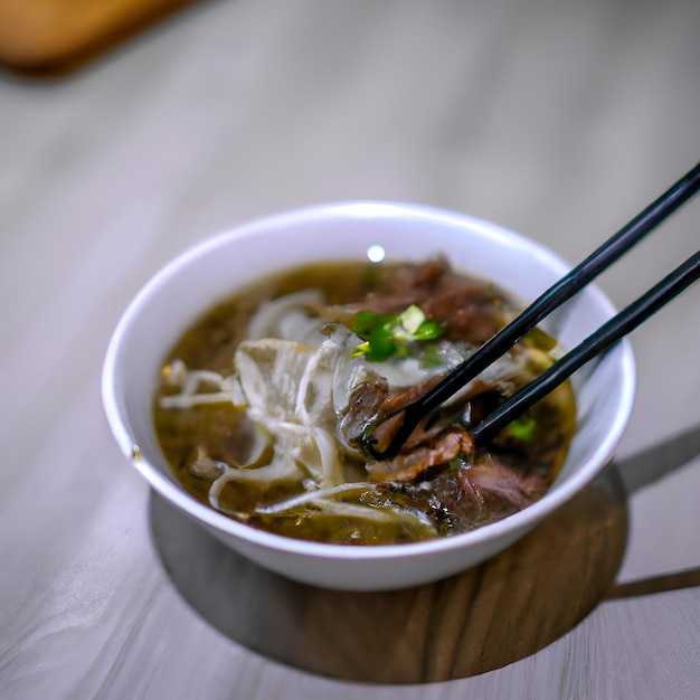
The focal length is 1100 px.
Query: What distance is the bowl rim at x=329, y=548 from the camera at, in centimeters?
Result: Approximately 28.4cm
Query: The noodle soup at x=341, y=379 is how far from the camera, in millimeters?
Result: Approximately 341mm
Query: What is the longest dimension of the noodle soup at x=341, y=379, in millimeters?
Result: Approximately 130mm
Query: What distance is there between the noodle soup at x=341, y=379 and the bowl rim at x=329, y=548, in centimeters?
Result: Approximately 7.1cm
